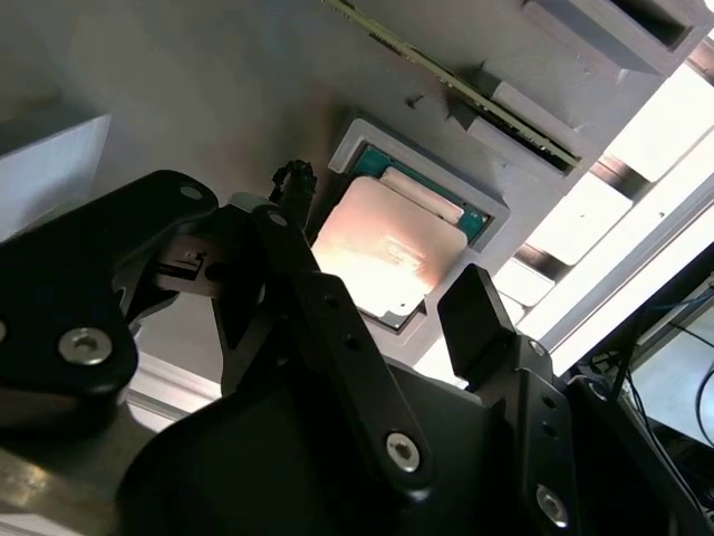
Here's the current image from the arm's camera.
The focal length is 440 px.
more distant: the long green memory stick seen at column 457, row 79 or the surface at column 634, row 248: the surface at column 634, row 248
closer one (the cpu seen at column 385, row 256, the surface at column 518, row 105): the surface at column 518, row 105
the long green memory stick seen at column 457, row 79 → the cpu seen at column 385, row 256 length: 0.057 m
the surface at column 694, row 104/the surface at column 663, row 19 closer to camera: the surface at column 663, row 19
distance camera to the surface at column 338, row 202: 0.138 m
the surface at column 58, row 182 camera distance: 0.133 m
